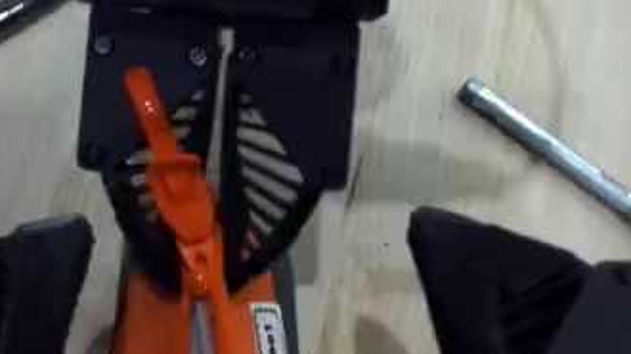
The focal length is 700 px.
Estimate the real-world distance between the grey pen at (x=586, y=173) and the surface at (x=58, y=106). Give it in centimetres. 25.9 cm
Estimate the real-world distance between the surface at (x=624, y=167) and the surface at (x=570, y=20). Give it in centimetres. 8.3 cm
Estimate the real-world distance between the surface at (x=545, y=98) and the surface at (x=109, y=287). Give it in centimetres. 23.6 cm
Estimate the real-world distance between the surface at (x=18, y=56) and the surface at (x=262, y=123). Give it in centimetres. 18.0 cm
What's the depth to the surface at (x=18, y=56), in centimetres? 33.7 cm
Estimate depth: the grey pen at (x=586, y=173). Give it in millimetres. 353 mm
